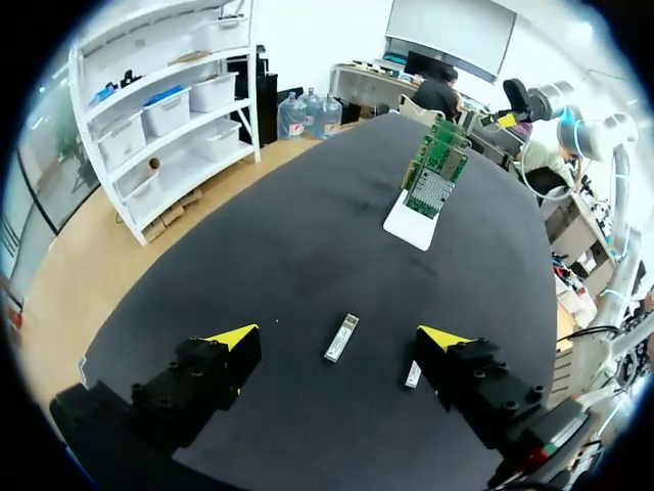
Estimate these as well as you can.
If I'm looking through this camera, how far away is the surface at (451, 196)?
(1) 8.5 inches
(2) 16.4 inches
(2)

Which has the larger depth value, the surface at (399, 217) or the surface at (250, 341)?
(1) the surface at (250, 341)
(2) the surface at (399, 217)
(2)

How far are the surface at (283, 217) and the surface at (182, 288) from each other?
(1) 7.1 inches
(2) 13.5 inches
(1)

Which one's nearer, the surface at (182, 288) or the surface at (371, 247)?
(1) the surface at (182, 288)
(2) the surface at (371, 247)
(1)

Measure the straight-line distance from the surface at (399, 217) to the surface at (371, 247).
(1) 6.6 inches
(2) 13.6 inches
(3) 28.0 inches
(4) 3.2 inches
(4)

